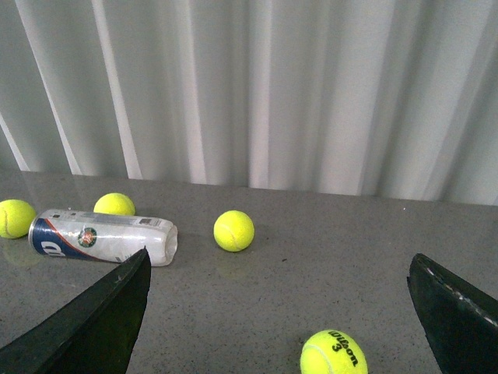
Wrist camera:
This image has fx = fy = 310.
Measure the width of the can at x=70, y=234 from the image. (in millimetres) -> Around 72 millimetres
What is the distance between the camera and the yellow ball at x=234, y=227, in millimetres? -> Around 504 millimetres
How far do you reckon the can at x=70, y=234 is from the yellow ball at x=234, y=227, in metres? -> Around 0.253 metres
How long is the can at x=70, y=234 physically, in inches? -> Around 9.0 inches
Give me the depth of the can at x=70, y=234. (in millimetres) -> Around 472 millimetres
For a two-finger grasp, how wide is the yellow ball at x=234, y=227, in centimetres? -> Around 6.8 centimetres
